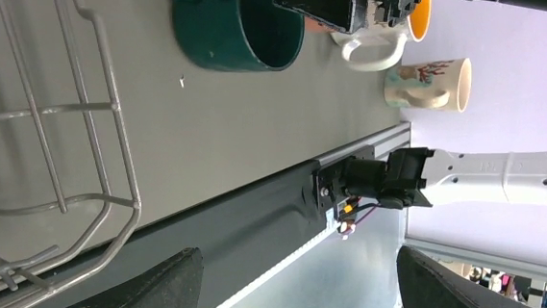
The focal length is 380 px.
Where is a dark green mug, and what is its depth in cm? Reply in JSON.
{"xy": [230, 28], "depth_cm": 28.9}
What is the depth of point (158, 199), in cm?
34.5
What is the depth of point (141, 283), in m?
0.10
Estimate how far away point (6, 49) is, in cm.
23.5
